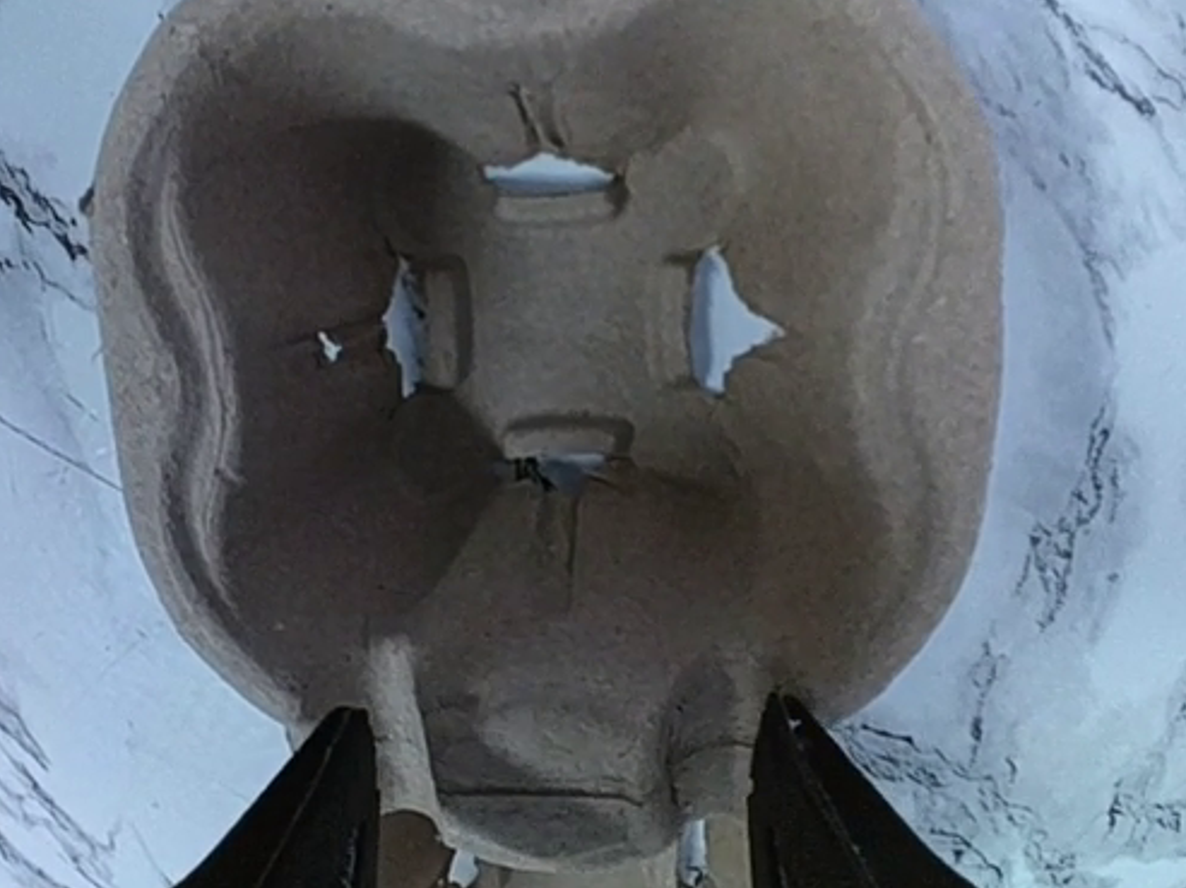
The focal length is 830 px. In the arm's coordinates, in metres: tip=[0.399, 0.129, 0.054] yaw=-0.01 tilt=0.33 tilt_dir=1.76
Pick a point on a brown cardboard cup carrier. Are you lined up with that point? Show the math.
Brown cardboard cup carrier: at (566, 658)
Spot straight below the gripper: (564, 749)
Gap right in the image ≈ 0.000 m
Gap up in the image ≈ 0.011 m
Image right, in the arm's axes = (cos(yaw), sin(yaw)) = (cos(-0.01), sin(-0.01)) = (1.000, -0.010)
Image up, in the arm's axes = (-sin(yaw), cos(yaw)) = (0.010, 1.000)
Move = gap right × image right + gap up × image up = 0.000 × (1.000, -0.010) + 0.011 × (0.010, 1.000) = (0.000, 0.011) m
Target = tip + move = (0.399, 0.129) + (0.000, 0.011) = (0.399, 0.140) m
Length of the move = √(0.000² + 0.011²) = 0.011 m
Lined up (within 0.02 m)? 0.011 < 0.02, so yes
